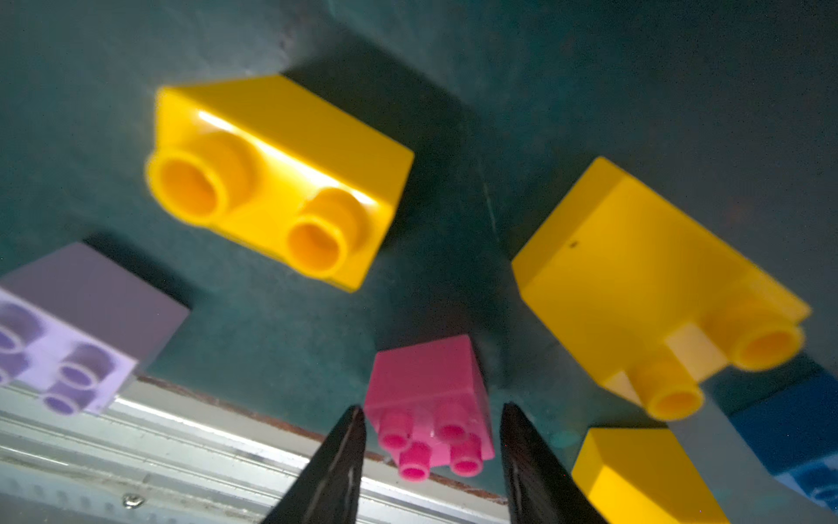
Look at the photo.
tool-frame planar gripper move to the pink brick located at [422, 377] - 0 cm left, 2 cm up.
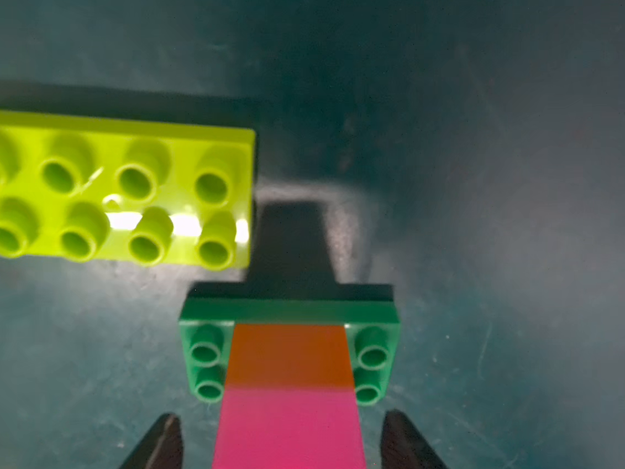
tool-frame planar gripper move to the dark-green plate located at [204, 354] - 2 cm left, 1 cm up.
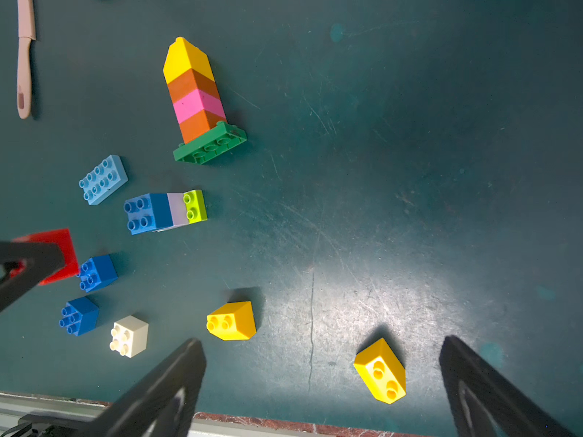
tool-frame planar gripper move to the yellow brick located at [380, 372] - 5 cm right, 10 cm down.
